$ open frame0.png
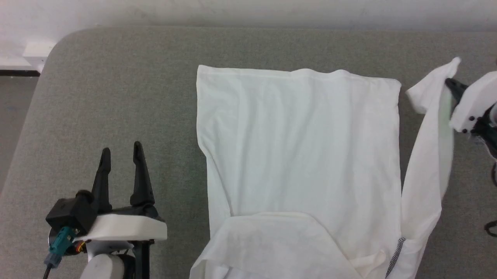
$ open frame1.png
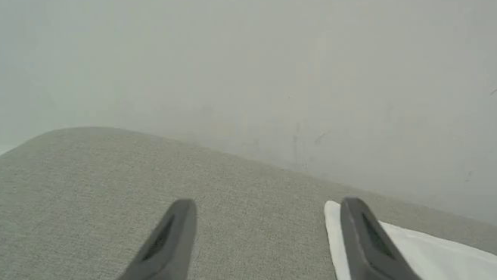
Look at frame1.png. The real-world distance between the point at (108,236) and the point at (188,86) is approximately 32 cm.
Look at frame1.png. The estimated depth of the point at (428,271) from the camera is 29 cm.
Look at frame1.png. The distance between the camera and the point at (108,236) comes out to 29 cm.
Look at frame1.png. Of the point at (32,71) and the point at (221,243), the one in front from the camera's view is the point at (221,243).
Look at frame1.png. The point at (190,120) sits 60 cm from the camera.
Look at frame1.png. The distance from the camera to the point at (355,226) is 9 cm.
